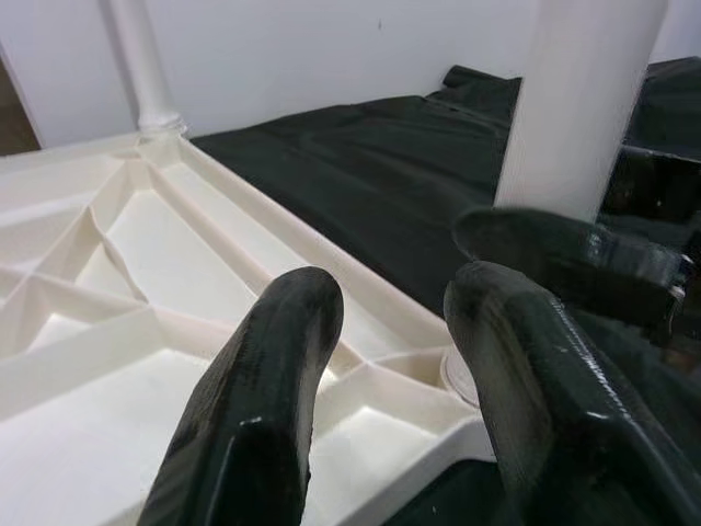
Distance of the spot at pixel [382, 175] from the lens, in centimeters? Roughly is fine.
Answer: 42
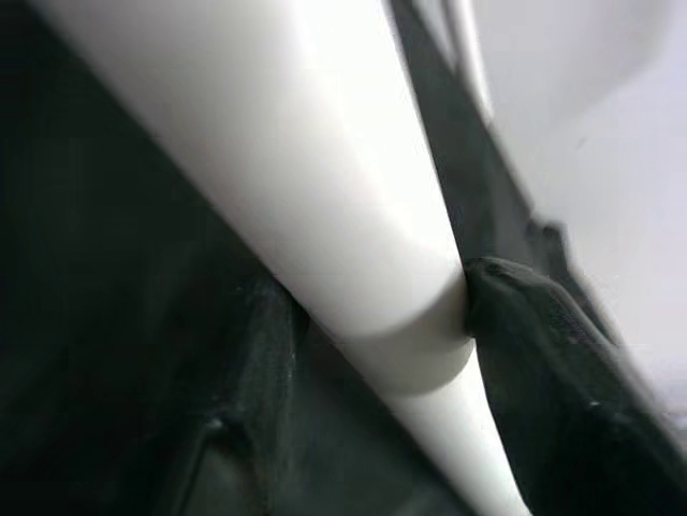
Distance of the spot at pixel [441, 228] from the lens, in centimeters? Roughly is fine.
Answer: 8
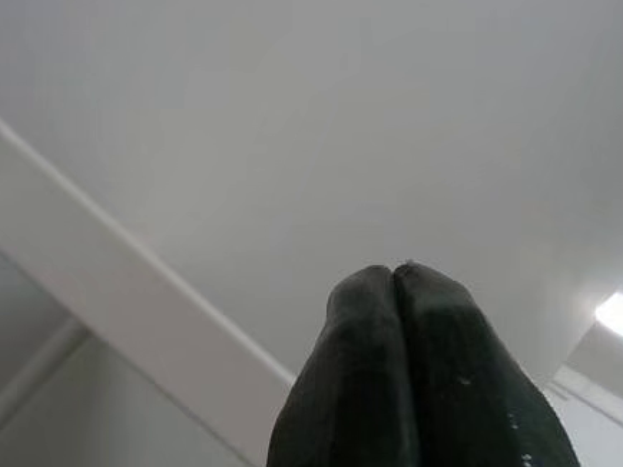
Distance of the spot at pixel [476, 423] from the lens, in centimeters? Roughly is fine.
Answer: 6
